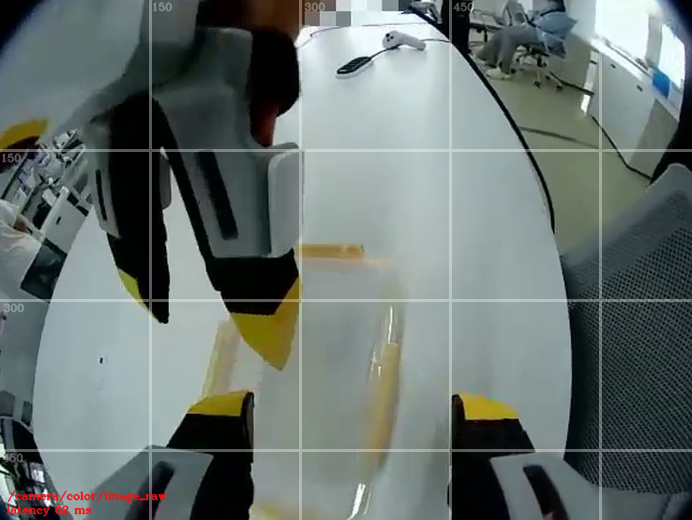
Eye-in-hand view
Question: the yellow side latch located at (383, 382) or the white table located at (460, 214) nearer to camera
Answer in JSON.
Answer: {"estimate": "yellow side latch"}

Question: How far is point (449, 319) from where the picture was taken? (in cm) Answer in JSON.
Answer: {"estimate_cm": 20.3}

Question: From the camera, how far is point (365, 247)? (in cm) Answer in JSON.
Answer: {"estimate_cm": 25.5}

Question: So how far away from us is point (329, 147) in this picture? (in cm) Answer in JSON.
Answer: {"estimate_cm": 34.9}

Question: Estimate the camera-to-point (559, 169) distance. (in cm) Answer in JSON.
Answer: {"estimate_cm": 119.0}

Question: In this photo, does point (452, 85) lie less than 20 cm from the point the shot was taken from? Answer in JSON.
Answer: {"estimate": false}

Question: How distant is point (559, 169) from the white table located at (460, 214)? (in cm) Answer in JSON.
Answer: {"estimate_cm": 163.5}

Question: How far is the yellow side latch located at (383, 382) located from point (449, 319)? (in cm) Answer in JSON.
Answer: {"estimate_cm": 7.5}

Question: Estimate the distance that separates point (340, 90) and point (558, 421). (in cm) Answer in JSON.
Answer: {"estimate_cm": 59.8}

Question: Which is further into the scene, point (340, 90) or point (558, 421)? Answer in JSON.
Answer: {"estimate": "point (340, 90)"}

